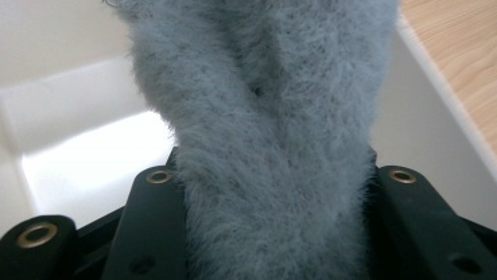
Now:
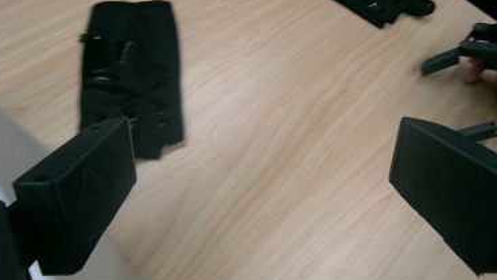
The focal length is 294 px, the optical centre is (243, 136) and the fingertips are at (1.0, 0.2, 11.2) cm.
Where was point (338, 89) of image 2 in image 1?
[488, 61]
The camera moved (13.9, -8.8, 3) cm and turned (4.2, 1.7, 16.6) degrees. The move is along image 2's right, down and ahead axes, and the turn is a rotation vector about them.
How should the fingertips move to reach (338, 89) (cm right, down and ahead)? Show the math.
Match in image 1: (488, 61)
Lens distortion: small
Corrected for the turn = (488, 61) rotated by (-4.2, -1.7, -16.6) degrees = (441, 23)
Shift in x = 441 - 338 = 103 px
Pixels from centre = 441 - 243 = 198 px
Depth = (focal length * move right - pixels from centre * move ahead) / shift = (294 * 13.9 - 198 * 3) / 103 = (4086.6 - 594) / 103 = 3492.6 / 103 = 33.9 cm
Right of the camera = (x - centre x) * depth / focal length = (338 - 243) * 33.9 / 294 = 11.0 cm
Down from the camera = (y - centre y) * depth / focal length = (89 - 136) * 33.9 / 294 = -5.4 cm
Offset = (right, down, depth) - fingertips = (11.0, -5.4, 33.9) - (1.0, 0.2, 11.2) = (10.0, -5.6, 22.7) cm
If I closed now, would that point be between the fingertips? no
